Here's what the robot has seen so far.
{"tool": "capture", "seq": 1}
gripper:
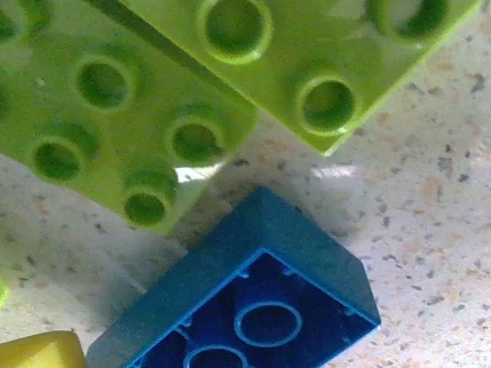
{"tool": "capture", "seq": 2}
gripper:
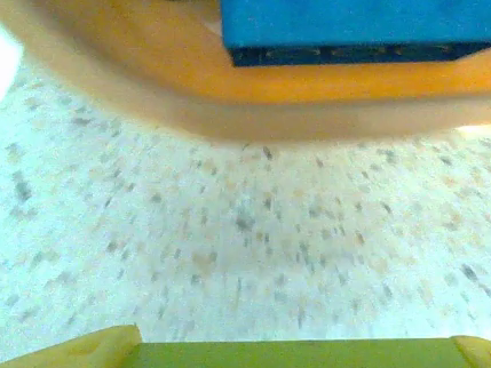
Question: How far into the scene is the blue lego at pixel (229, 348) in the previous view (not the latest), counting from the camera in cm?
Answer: 8.8 centimetres

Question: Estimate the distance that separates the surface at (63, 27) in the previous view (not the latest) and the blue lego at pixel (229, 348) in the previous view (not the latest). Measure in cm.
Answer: 6.3 centimetres

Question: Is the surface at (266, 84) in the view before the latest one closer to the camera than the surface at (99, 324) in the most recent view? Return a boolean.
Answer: true

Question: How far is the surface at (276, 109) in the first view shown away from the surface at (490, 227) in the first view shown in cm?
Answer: 6.7 centimetres

